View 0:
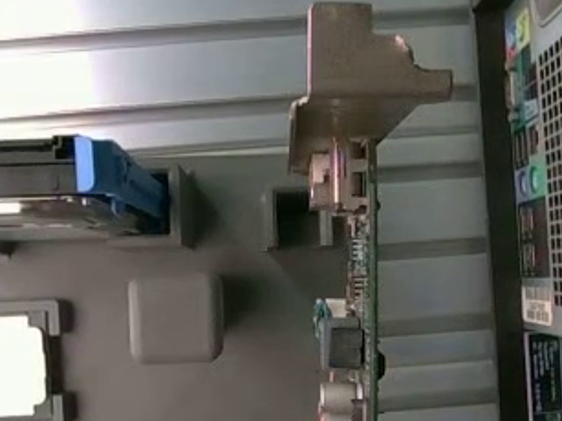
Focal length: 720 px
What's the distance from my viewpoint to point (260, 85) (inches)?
15.1 inches
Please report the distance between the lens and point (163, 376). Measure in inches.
14.4 inches
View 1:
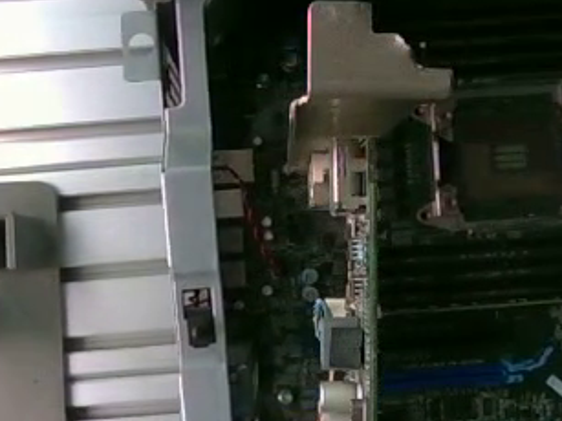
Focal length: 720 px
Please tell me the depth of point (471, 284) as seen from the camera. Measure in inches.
15.1 inches
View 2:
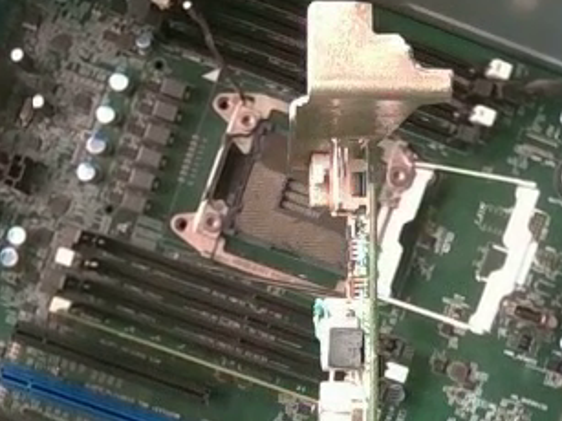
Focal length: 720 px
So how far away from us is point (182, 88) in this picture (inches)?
12.7 inches
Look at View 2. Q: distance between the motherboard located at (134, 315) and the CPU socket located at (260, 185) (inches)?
3.1 inches
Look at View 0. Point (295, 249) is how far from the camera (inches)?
14.6 inches
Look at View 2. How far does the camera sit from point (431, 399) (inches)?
12.4 inches
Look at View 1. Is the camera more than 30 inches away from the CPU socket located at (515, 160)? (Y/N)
N
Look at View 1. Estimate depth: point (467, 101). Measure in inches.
15.6 inches
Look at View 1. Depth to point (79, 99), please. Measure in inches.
16.3 inches
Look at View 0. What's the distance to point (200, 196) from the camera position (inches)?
14.7 inches
